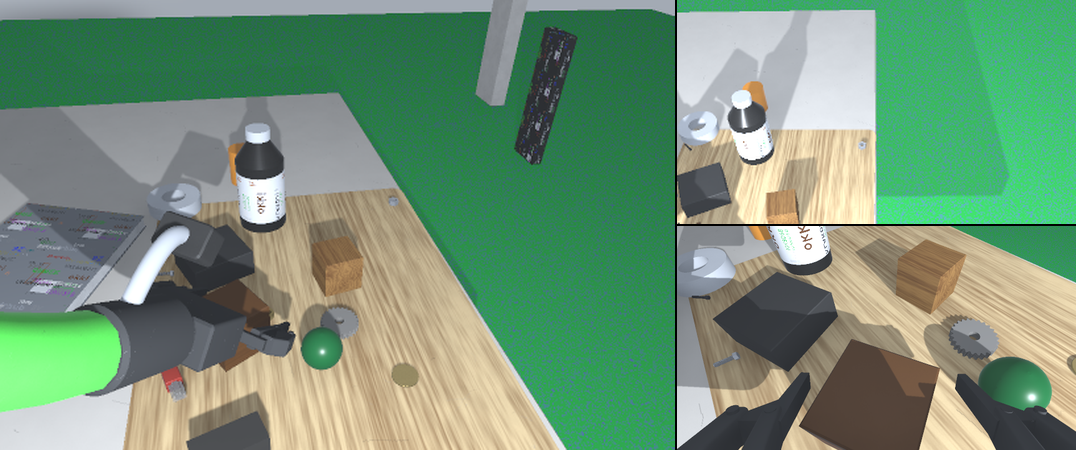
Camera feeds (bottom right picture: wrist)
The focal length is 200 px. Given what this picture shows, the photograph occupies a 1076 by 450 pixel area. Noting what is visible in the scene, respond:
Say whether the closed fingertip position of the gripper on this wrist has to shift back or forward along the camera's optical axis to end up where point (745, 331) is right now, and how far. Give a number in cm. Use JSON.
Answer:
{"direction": "forward", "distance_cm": 3.0}

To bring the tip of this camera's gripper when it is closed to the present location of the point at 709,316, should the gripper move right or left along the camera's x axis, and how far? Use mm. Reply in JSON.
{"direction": "left", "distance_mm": 180}

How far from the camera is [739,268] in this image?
0.843 feet

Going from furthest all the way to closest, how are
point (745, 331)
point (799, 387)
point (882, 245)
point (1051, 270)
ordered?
1. point (1051, 270)
2. point (882, 245)
3. point (745, 331)
4. point (799, 387)

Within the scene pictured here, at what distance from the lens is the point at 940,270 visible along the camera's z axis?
0.168 metres

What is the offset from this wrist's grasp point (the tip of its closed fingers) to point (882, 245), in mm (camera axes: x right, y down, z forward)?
(3, -157, 158)

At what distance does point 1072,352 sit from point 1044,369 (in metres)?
0.034

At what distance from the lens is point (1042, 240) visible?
4.863 ft

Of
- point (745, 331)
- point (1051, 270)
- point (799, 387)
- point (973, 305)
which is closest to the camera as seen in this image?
point (799, 387)

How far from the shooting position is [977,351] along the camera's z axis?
16.2 cm

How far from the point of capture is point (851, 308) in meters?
0.207

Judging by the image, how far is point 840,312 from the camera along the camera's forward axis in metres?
0.203

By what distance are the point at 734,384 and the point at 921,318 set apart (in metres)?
0.173

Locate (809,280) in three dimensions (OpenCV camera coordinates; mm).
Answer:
(-80, -69, 237)

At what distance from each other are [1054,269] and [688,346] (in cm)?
178.1

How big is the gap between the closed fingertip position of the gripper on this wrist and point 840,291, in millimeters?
137

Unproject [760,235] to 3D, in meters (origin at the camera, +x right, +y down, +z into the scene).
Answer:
(-0.172, -0.153, 0.294)

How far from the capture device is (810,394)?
153 mm

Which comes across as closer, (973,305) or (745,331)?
(745,331)

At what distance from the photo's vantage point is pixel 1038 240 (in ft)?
4.868

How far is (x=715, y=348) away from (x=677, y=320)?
0.068 m

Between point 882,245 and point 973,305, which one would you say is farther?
point 882,245

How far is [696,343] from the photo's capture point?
0.186 meters

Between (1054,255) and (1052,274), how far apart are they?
63.48 inches

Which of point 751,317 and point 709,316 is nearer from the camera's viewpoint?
point 751,317

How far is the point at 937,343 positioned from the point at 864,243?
19.0cm

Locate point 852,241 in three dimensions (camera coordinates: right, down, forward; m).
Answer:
(-0.034, -0.140, 0.287)
